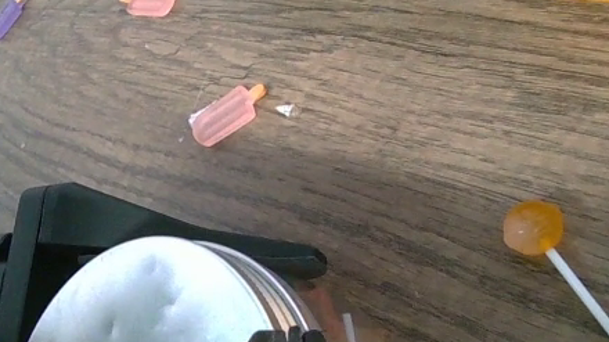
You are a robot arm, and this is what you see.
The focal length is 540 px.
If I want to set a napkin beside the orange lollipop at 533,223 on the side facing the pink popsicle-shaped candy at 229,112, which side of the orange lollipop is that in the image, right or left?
left
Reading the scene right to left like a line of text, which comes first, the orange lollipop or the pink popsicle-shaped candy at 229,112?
the orange lollipop
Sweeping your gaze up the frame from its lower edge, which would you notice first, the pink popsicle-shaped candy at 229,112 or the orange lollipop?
the orange lollipop
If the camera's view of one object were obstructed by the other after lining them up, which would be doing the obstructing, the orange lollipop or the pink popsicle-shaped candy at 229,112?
the orange lollipop
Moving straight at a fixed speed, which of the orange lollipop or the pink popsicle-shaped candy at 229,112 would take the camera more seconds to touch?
the pink popsicle-shaped candy
